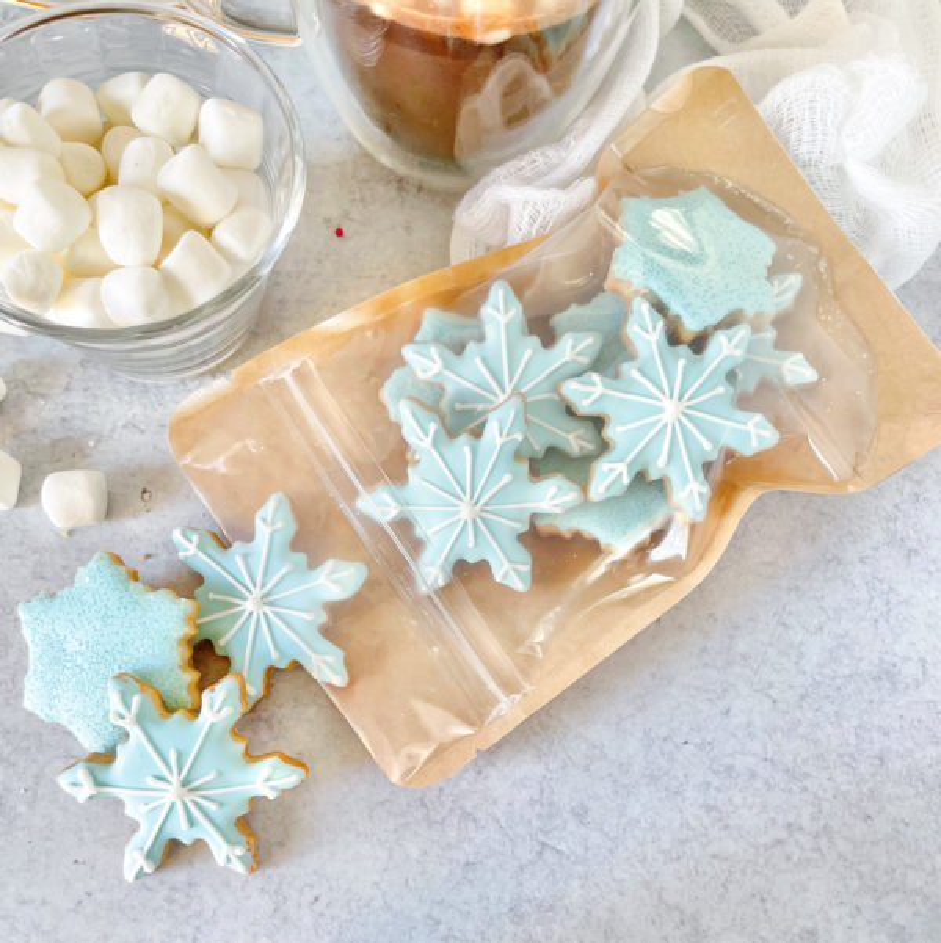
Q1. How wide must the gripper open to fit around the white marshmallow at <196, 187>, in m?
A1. 0.016 metres

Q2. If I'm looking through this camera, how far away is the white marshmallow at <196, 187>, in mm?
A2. 343 millimetres

